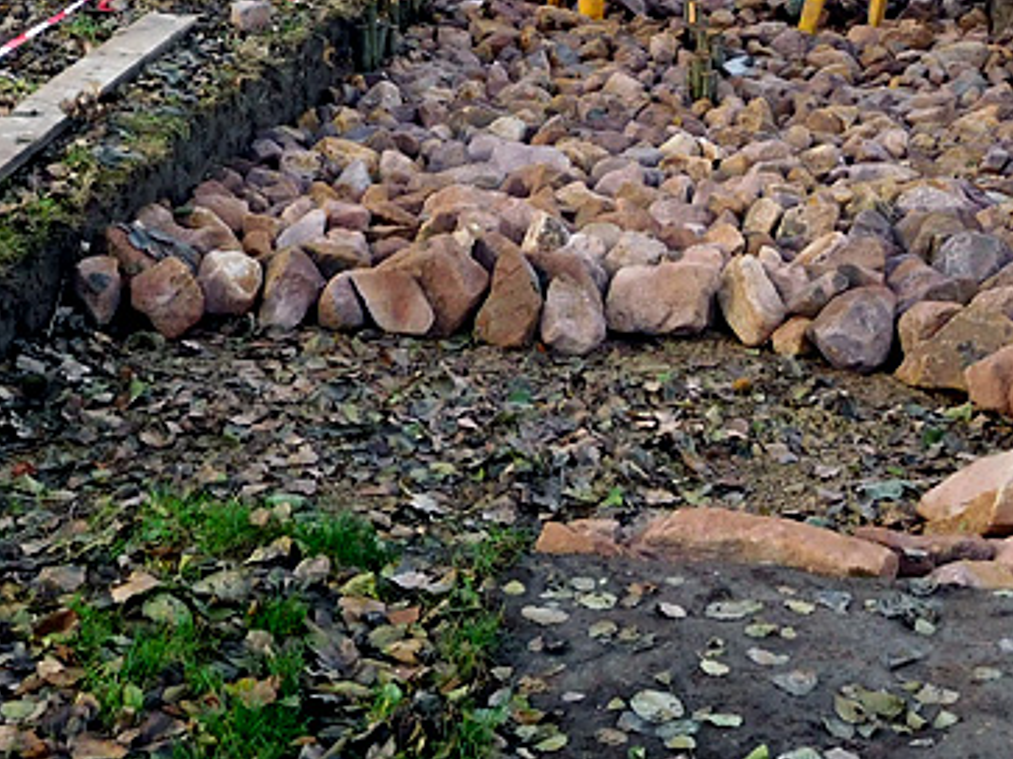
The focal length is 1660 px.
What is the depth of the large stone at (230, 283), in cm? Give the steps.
Opposite edges: (230, 249), (230, 317)
Physical span ≈ 28.7 cm
Apparent span = 317 - 249 = 68 px
Distance = focal length · physical span / apparent span = 1660 · 28.7 / 68 = 700.6 cm
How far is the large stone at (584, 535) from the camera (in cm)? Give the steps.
Opposite edges: (537, 537), (623, 540)
Physical span ≈ 26.7 cm
Apparent span = √((623 - 537)² + (540 - 537)²) = 86 px
Distance = focal length · physical span / apparent span = 1660 · 26.7 / 86 = 515.4 cm
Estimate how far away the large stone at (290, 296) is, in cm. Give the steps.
Opposite edges: (301, 246), (277, 334)
Physical span ≈ 38.3 cm
Apparent span = √((301 - 277)² + (334 - 246)²) = 91 px
Distance = focal length · physical span / apparent span = 1660 · 38.3 / 91 = 698.7 cm
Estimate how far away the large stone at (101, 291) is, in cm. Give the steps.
Opposite edges: (97, 254), (101, 329)
Physical span ≈ 30.3 cm
Apparent span = √((101 - 97)² + (329 - 254)²) = 75 px
Distance = focal length · physical span / apparent span = 1660 · 30.3 / 75 = 670.6 cm
